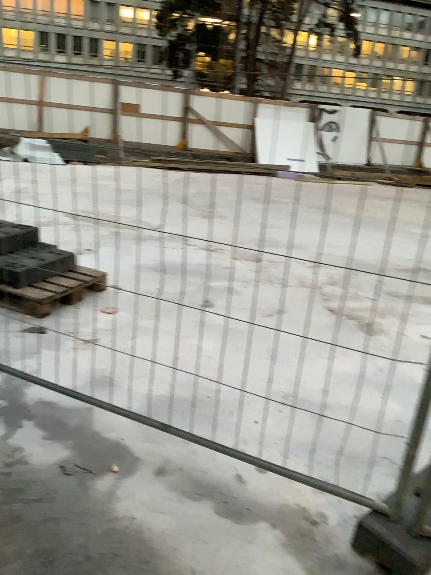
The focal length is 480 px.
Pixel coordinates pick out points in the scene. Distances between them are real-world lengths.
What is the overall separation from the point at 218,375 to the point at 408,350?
1428mm

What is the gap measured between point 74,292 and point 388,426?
2.51 metres

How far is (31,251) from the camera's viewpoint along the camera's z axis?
13.2 ft

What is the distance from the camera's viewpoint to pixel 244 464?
2143 millimetres

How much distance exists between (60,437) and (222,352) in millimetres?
1235

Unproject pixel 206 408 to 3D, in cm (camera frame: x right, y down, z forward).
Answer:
(-4, 68, 255)

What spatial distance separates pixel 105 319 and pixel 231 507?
1.94 meters

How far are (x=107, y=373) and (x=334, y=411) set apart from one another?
131cm

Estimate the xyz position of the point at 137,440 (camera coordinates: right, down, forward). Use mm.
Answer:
(-364, 744, 2230)

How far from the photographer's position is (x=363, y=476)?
7.08 ft

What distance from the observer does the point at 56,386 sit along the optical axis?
2514 mm

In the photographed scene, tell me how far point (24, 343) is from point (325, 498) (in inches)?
81.0

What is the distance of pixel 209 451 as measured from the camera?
2193mm

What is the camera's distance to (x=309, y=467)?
218 cm

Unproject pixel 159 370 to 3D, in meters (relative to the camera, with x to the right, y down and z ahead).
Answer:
(-0.33, 0.54, 2.87)

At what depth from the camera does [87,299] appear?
3.87 meters

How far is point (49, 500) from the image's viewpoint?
1.86m

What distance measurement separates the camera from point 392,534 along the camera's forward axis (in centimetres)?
170
